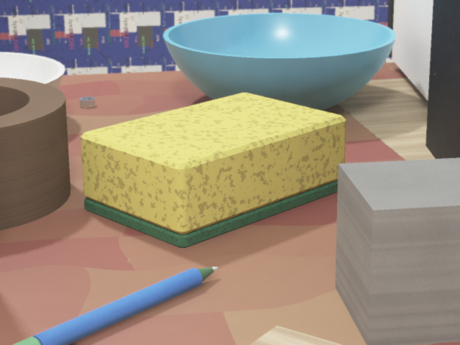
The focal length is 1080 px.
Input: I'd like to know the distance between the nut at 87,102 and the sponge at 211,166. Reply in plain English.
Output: Measured in 3D, the distance from the nut at 87,102 to the sponge at 211,166 is 9.6in.
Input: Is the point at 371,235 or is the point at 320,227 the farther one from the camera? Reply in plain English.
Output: Comparing how far the point at 371,235 and the point at 320,227 are from the camera, the farther is the point at 320,227.
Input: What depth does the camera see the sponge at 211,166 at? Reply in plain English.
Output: In camera coordinates, the sponge at 211,166 has a depth of 18.5in.
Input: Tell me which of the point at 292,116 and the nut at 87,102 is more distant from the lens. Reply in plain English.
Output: Between the point at 292,116 and the nut at 87,102, the object deeper in the scene is the nut at 87,102.
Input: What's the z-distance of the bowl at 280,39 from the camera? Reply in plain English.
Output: The bowl at 280,39 has a depth from the camera of 29.7in.
